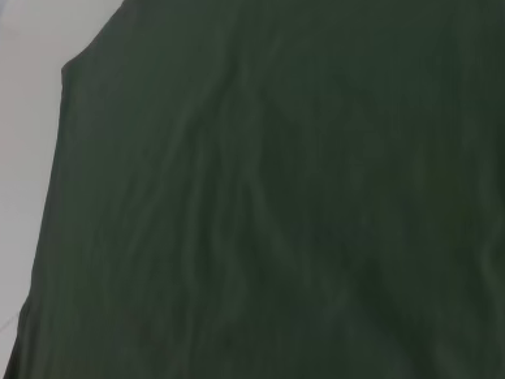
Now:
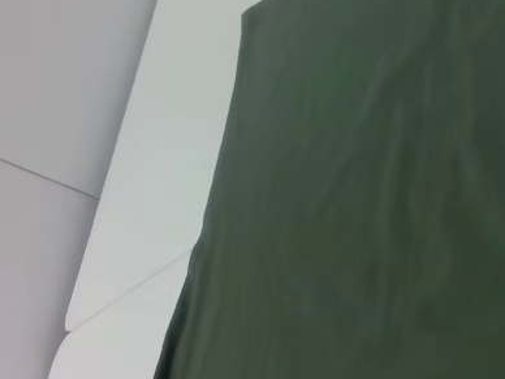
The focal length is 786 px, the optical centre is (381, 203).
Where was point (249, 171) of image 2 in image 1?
[72, 222]
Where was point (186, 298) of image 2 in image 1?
[17, 359]
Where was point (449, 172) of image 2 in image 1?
[242, 201]
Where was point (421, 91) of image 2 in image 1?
[217, 128]
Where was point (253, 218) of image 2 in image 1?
[76, 268]
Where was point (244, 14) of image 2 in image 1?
[64, 68]
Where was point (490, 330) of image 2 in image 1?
[275, 343]
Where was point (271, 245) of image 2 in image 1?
[93, 293]
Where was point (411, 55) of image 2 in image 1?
[209, 94]
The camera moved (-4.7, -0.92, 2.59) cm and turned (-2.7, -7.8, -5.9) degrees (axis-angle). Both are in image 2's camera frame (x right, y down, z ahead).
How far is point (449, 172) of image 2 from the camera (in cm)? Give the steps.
Same point in image 1: (242, 201)
Lens distortion: small
Corrected for the turn = (242, 201) rotated by (2.7, 7.8, 5.9) degrees = (353, 156)
Parallax in x = 353 - 449 = -96 px
Pixels from centre = 353 - 381 = -28 px
Depth = (focal length * move right - pixels from centre * move ahead) / parallax = (786 * (-4.7) - (-28) * 2.59) / (-96) = (-3694.2 - (-72.52)) / (-96) = -3621.68 / (-96) = 37.7 cm
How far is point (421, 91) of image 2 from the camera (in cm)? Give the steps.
Same point in image 1: (217, 128)
Lens distortion: small
Corrected for the turn = (217, 128) rotated by (2.7, 7.8, 5.9) degrees = (336, 81)
Parallax in x = 336 - 421 = -85 px
Pixels from centre = 336 - 381 = -45 px
Depth = (focal length * move right - pixels from centre * move ahead) / parallax = (786 * (-4.7) - (-45) * 2.59) / (-85) = (-3694.2 - (-116.55)) / (-85) = -3577.65 / (-85) = 42.1 cm
